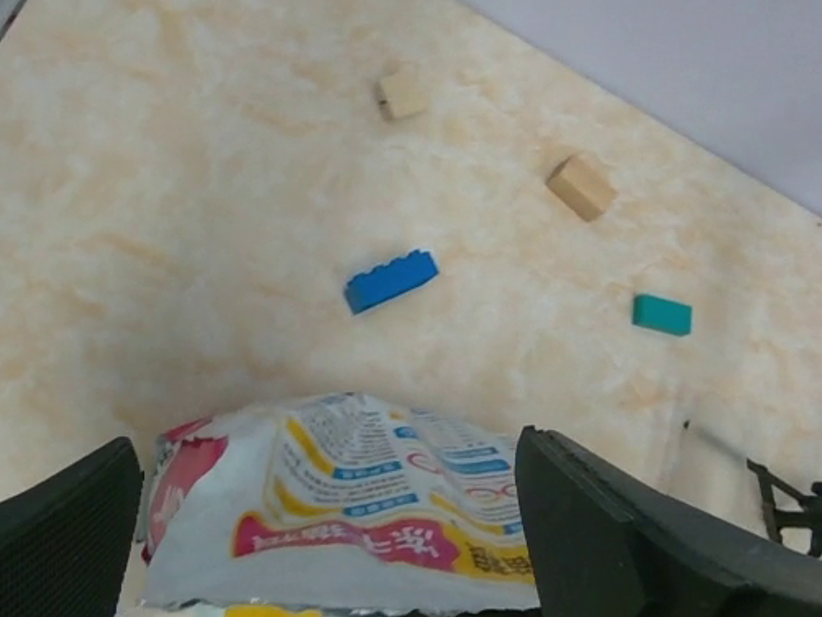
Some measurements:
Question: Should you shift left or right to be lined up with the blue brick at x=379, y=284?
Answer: right

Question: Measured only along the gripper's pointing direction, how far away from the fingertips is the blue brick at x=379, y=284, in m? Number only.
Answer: 0.29

